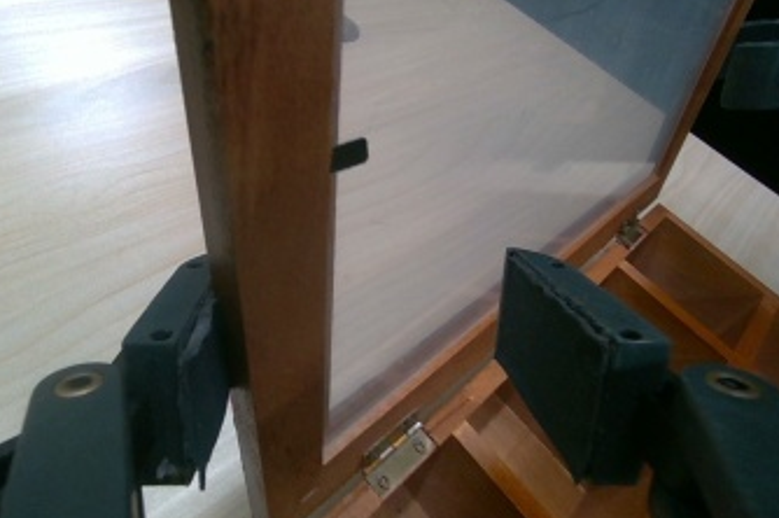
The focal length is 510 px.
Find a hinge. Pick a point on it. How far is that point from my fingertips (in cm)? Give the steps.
Where the fingertips would meet: pixel (362, 288), depth ≈ 11.4 cm
Hinge: pixel (406, 446), depth ≈ 14.8 cm
Forward = object depth − fingertip depth = 14.8 − 11.4 = 3.4 cm
Right of the fingertips ≈ 1.6 cm
Down from the fingertips ≈ 4.9 cm
Distance = √(forward² + right² + down²) = √(3.4² + 1.6² + 4.9²) = 6.2 cm
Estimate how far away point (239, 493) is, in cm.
17.7
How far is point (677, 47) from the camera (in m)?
0.195
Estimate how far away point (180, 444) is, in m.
0.070
